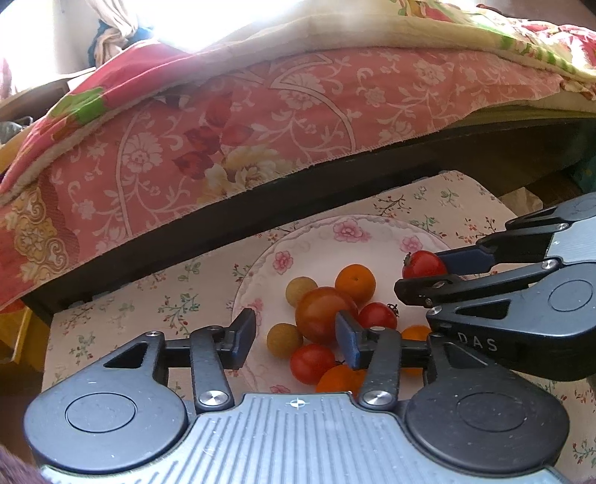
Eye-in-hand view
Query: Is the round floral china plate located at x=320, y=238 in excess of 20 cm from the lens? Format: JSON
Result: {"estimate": true}
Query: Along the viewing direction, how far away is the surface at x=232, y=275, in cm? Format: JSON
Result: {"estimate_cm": 26.8}
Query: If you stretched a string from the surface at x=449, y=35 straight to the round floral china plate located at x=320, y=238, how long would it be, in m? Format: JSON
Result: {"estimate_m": 0.318}
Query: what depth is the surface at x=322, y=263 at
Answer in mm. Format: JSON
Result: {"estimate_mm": 246}
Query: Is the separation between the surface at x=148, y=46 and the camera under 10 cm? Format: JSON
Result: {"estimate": false}
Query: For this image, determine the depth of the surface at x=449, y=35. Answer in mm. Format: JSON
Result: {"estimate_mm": 235}
